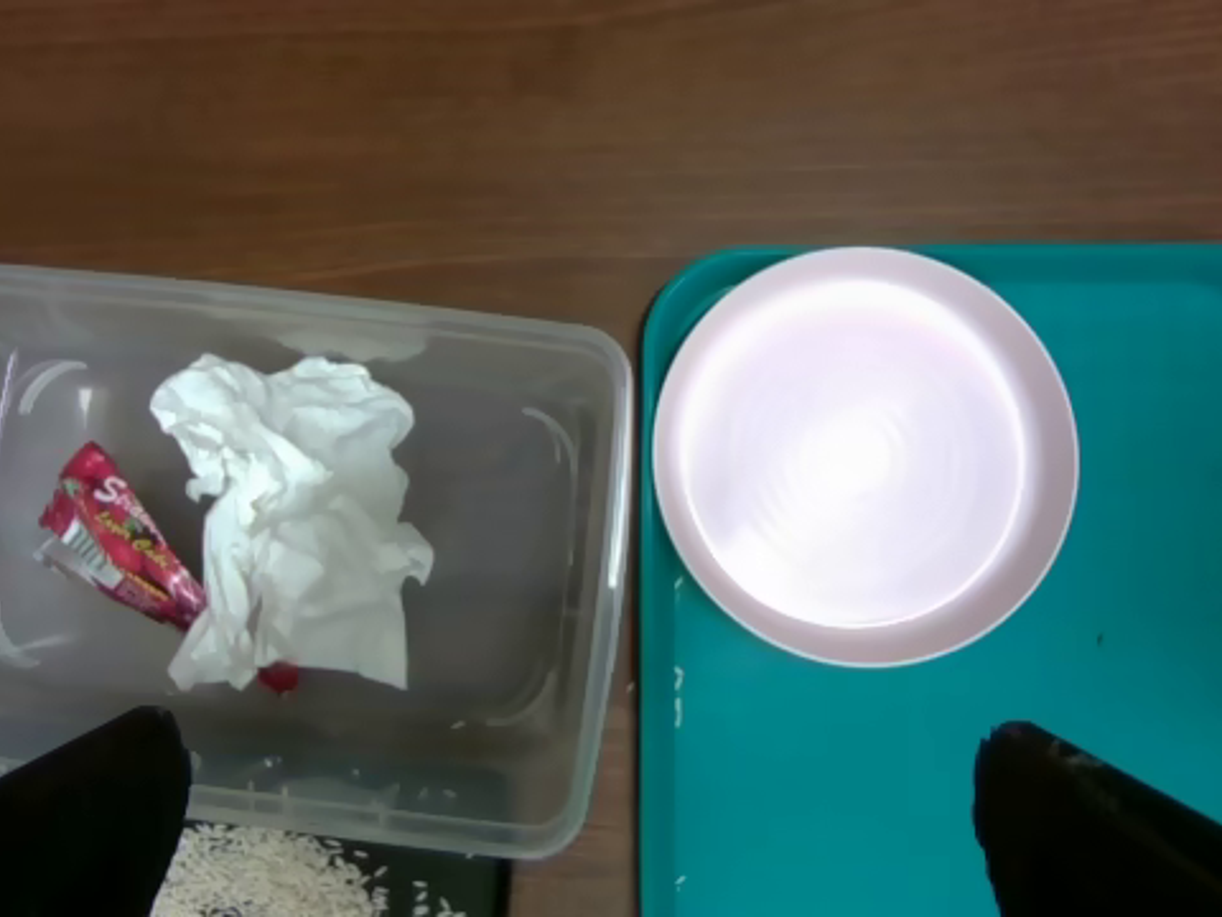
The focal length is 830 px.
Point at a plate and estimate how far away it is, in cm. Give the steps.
Position in the image: (869, 454)
Opposite edges: (714, 306), (1015, 607)
Span in pixels = √((1015 − 714)² + (607 − 306)²) = 426 px
True span ≈ 18.8 cm
Depth = focal length × true span ÷ span in pixels = 830 × 18.8 ÷ 426 = 36.6 cm
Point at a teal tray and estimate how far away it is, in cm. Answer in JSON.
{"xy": [805, 775], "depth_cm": 37.2}
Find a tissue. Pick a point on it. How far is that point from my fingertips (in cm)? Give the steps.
Where the fingertips would meet: pixel (577, 753), depth ≈ 9.5 cm
Tissue: pixel (286, 434), depth ≈ 34.8 cm
Forward = object depth − fingertip depth = 34.8 − 9.5 = 25.3 cm
Right of the fingertips ≈ -12.5 cm
Down from the fingertips ≈ -4.5 cm
Distance = √(forward² + right² + down²) = √(25.3² + (-12.5)² + (-4.5)²) = 28.6 cm
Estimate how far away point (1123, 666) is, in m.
0.37
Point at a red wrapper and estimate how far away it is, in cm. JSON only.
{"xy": [105, 546], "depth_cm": 35.2}
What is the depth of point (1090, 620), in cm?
37.4
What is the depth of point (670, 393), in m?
0.38
